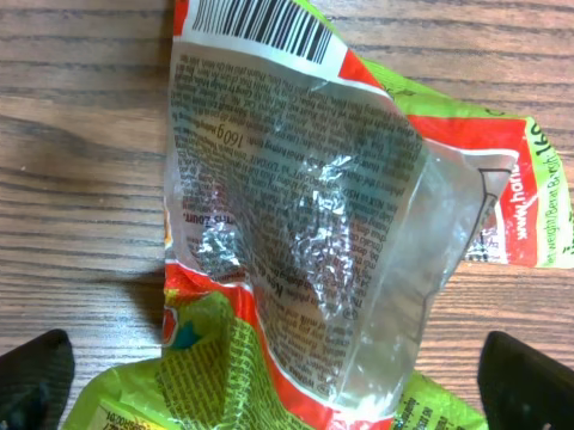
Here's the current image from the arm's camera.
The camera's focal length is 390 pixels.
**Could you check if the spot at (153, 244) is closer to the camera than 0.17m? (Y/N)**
Y

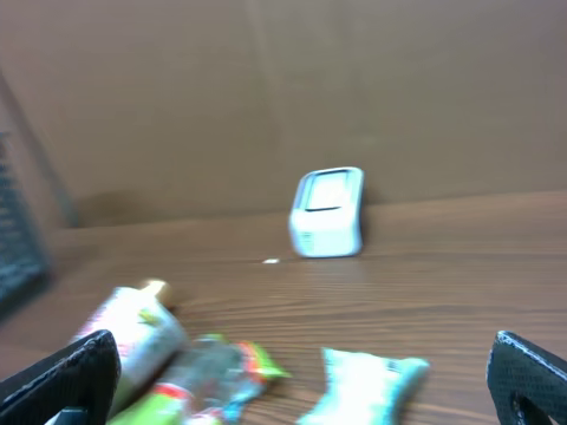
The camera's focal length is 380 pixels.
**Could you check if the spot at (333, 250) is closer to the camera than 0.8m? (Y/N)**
Y

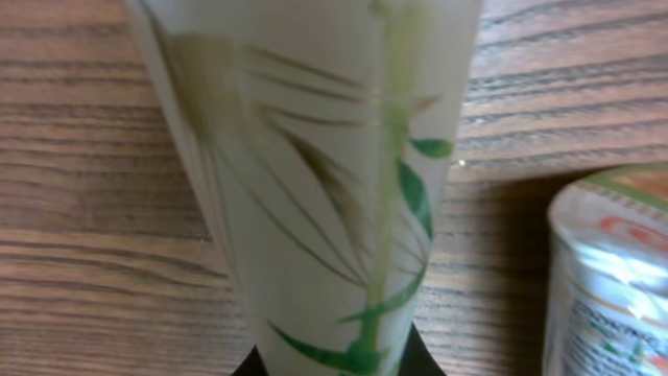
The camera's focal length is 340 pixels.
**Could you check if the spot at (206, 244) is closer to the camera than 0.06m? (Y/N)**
N

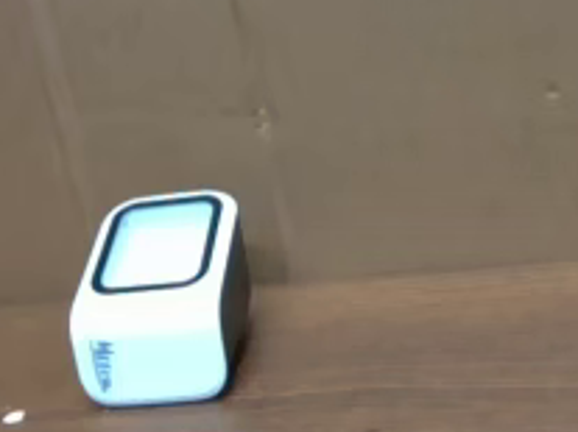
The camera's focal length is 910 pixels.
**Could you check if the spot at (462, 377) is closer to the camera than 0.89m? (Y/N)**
Y

